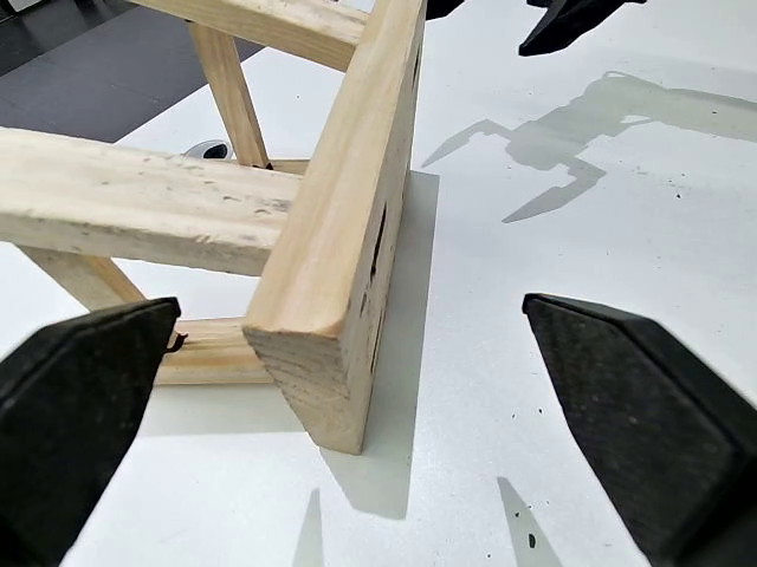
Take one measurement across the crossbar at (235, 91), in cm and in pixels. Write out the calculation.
True size ≈ 2.3 cm
Opposite edges: (214, 99), (248, 87)
Size in pixels = √((248 − 214)² + (99 − 87)²) = 36 px
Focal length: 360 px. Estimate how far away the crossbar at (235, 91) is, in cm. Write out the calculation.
Distance from the camera = focal length × true size ÷ size in pixels = 360 × 2.3 ÷ 36 = 23.0 cm
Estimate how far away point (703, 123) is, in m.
0.31
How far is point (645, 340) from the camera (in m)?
0.06
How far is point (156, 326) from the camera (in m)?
0.09
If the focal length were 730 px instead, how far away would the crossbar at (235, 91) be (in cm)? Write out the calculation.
Distance from the camera = focal length × true size ÷ size in pixels = 730 × 2.3 ÷ 36 = 46.6 cm
